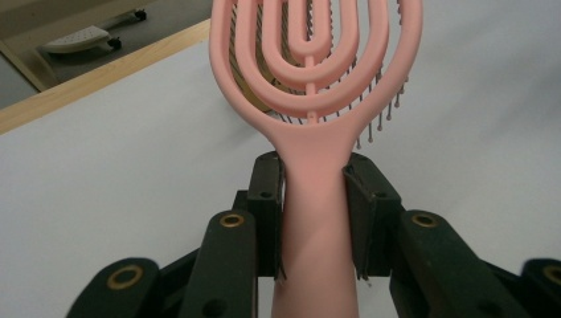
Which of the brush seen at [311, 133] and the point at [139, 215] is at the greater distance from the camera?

Of the two, the brush seen at [311, 133] and the point at [139, 215], the farther is the point at [139, 215].

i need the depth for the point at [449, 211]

From where the picture was taken, the point at [449, 211] is about 7.7 inches away.

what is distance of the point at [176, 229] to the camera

The point at [176, 229] is at a depth of 8.3 inches.

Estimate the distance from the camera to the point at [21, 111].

The picture puts the point at [21, 111] at a depth of 14.1 inches.

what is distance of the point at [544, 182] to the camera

The range from the camera to the point at [544, 182] is 7.9 inches.

